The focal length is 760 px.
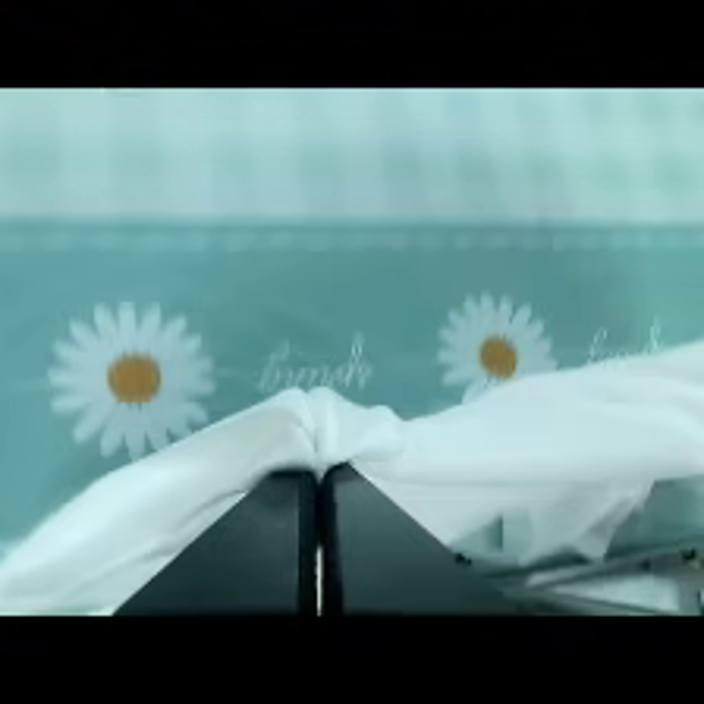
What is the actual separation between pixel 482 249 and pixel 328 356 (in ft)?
0.61

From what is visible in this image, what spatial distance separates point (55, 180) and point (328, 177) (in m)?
0.22

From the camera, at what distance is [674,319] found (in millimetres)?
733

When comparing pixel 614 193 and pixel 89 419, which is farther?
pixel 614 193

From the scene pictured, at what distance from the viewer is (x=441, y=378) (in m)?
0.63

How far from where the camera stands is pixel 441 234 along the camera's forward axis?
67.0 centimetres

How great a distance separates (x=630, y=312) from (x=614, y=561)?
0.766ft

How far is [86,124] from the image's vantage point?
0.59 metres

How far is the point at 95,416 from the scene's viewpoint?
534 millimetres

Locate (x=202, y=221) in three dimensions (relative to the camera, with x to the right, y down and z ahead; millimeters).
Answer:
(-100, -113, 600)

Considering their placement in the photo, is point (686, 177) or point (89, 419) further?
point (686, 177)

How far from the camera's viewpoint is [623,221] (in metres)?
0.74

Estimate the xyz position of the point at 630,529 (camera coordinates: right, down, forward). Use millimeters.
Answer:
(265, 145, 662)

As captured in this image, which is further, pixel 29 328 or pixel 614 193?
pixel 614 193

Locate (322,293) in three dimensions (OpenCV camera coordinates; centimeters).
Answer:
(-0.5, -5.7, 61.6)

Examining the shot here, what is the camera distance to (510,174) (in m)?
0.71

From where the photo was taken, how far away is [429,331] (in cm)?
63.9

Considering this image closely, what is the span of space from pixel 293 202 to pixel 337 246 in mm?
52

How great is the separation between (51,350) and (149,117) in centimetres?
21.3

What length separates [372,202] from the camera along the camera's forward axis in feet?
2.15

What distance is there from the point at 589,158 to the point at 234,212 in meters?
0.37
